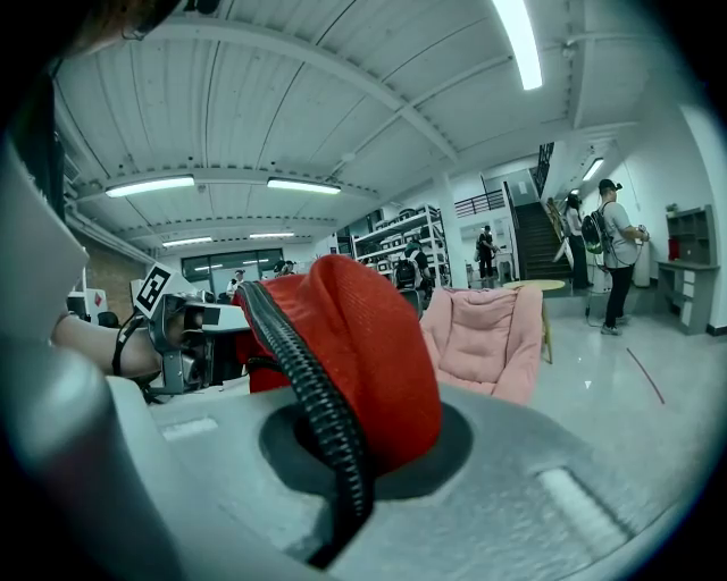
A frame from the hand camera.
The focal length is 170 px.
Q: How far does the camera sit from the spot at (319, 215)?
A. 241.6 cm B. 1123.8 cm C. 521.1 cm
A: C.
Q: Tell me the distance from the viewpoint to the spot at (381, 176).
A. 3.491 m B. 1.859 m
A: A.
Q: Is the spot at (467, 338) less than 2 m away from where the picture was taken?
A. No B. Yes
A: B.
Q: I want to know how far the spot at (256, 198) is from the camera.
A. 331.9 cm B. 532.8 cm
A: A.
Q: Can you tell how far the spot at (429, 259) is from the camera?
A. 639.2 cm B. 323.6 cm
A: B.
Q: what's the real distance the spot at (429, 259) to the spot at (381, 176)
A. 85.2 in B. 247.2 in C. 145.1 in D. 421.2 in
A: A.
